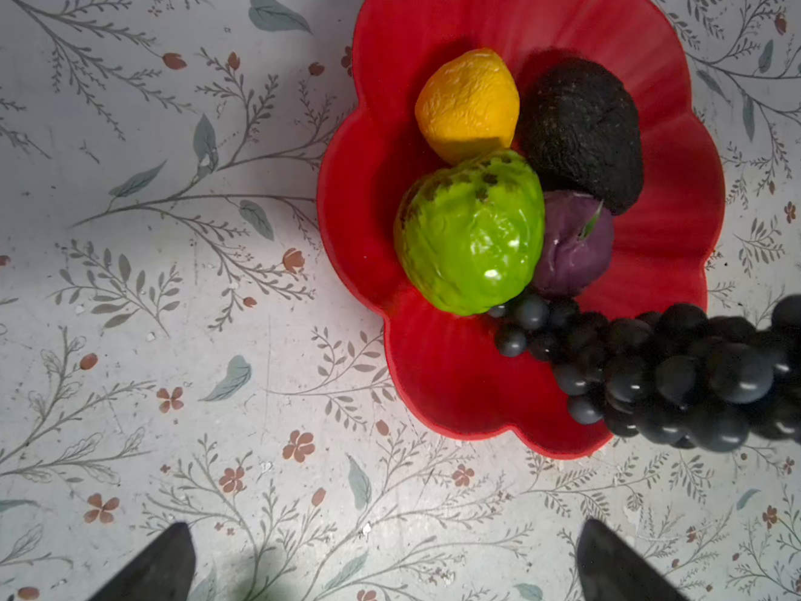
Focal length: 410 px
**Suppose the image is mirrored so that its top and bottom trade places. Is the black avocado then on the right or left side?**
right

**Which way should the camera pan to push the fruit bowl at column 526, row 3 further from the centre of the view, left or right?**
left

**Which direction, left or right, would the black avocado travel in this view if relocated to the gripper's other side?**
left

